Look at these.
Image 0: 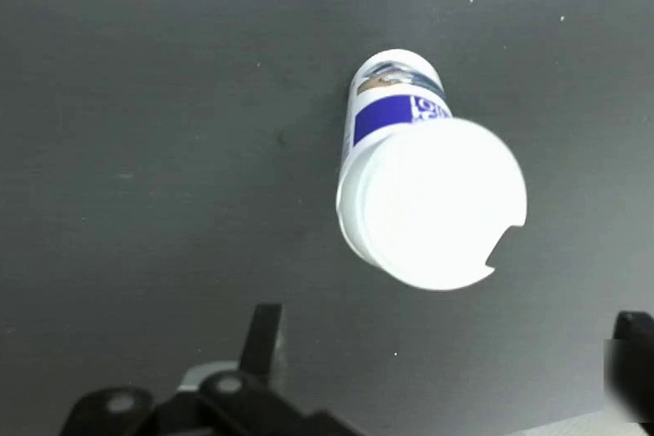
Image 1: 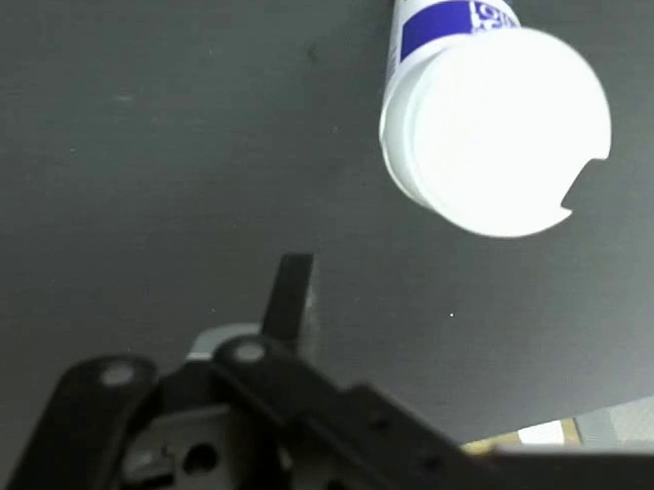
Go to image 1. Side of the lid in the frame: right.
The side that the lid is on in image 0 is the right.
